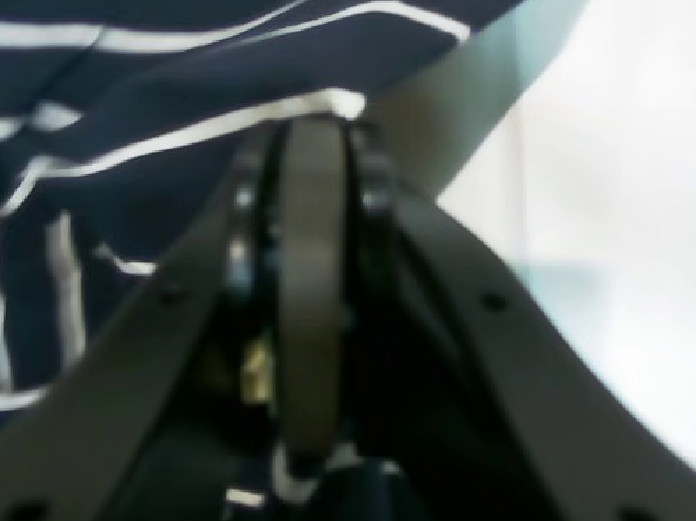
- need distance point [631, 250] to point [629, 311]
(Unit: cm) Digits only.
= 1.6
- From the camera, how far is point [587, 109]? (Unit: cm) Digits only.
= 19.4
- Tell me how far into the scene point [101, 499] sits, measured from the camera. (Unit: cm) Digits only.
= 5.9
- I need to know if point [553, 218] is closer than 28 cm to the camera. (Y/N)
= Y
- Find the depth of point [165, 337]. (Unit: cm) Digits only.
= 7.8
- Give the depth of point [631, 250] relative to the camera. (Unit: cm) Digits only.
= 19.6
